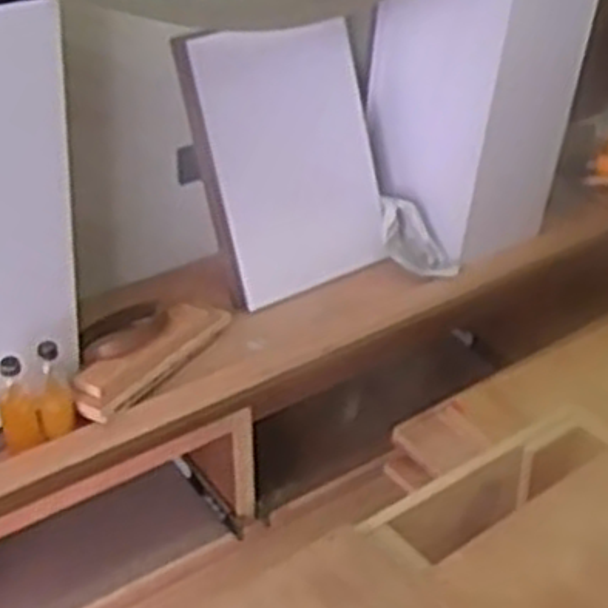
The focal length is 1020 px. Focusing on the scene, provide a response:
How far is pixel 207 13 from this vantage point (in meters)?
1.663

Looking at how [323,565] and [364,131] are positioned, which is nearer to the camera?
[323,565]

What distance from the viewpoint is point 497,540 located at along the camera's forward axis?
1.158m

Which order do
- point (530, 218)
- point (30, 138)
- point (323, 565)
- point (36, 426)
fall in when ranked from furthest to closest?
1. point (530, 218)
2. point (36, 426)
3. point (30, 138)
4. point (323, 565)

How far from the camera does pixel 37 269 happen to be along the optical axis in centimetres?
150.8

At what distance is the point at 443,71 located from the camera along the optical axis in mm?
1737

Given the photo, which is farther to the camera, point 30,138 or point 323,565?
point 30,138

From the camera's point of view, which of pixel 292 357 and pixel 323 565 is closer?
pixel 323 565

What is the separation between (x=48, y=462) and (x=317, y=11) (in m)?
0.851

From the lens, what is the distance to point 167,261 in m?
1.901

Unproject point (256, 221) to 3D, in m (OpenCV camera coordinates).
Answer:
(-0.088, -0.154, 1.889)

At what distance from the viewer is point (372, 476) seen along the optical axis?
72.88 inches

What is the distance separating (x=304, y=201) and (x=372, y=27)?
34.1 cm

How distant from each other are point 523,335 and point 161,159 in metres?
0.887

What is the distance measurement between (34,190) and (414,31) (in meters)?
0.706

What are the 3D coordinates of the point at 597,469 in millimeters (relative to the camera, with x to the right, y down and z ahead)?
(352, 198, 1236)

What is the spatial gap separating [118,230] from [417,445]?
652 millimetres

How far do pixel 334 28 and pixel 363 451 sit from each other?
828 millimetres

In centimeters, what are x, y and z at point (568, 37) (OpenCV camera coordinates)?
(44.0, -44.3, 168.0)

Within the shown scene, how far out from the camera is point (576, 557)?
1130 mm

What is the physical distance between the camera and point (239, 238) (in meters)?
1.879

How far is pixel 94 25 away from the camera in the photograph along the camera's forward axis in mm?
1549

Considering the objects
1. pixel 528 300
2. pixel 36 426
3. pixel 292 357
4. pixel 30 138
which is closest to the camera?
pixel 30 138
